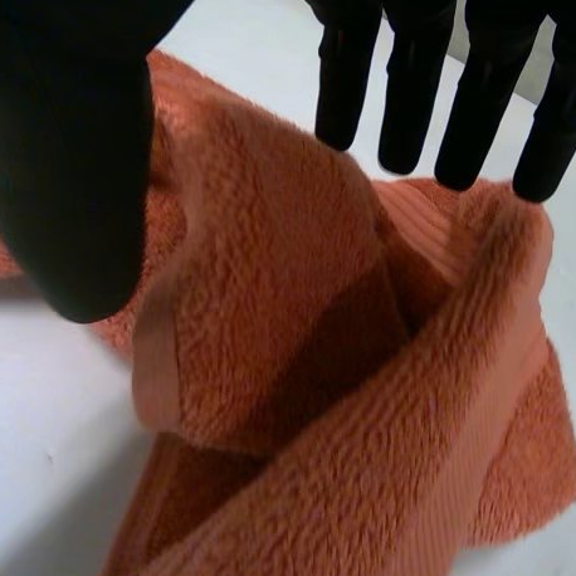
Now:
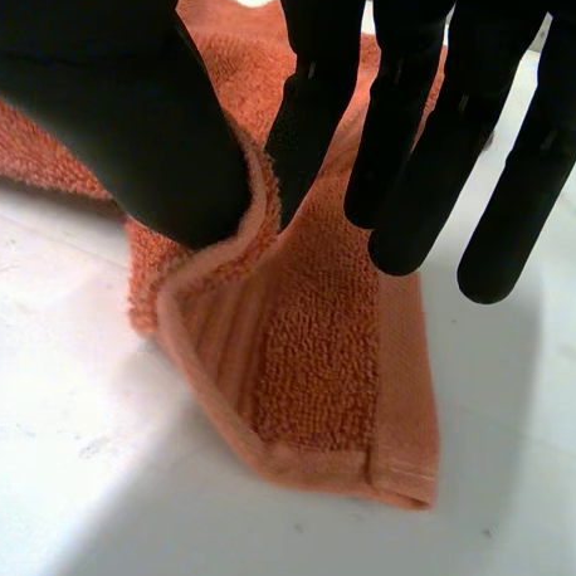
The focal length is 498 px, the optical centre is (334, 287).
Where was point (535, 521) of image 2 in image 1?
out of view
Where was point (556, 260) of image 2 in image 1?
out of view
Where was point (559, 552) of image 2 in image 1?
out of view
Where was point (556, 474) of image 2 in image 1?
out of view
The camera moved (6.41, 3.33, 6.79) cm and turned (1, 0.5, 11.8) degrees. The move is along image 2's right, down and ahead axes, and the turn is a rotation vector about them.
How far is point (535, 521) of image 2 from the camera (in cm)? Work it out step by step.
Same point in image 1: out of view, so can't triangulate
Estimated depth ≈ 11.1 cm
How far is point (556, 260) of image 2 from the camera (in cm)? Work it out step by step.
Same point in image 1: out of view, so can't triangulate
Estimated depth ≈ 19.7 cm
